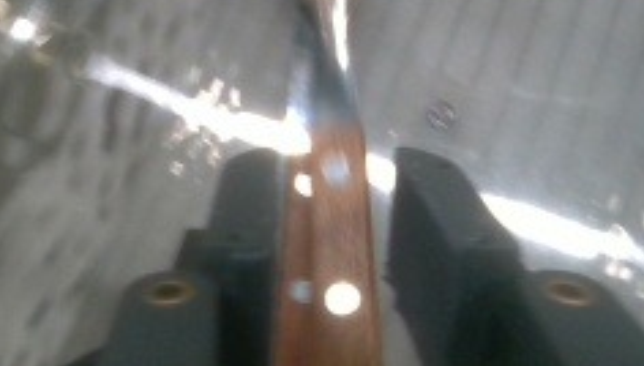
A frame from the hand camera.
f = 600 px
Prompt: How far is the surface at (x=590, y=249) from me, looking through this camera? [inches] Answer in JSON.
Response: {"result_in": 6.4}

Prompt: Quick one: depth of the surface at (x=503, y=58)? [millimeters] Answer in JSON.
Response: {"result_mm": 173}

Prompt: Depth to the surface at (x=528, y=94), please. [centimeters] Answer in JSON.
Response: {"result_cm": 17.1}

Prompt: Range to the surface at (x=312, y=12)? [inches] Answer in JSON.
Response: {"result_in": 6.8}

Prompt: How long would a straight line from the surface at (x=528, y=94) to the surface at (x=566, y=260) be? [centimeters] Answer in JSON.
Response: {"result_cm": 4.7}

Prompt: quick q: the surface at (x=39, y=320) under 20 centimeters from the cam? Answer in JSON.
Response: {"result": true}

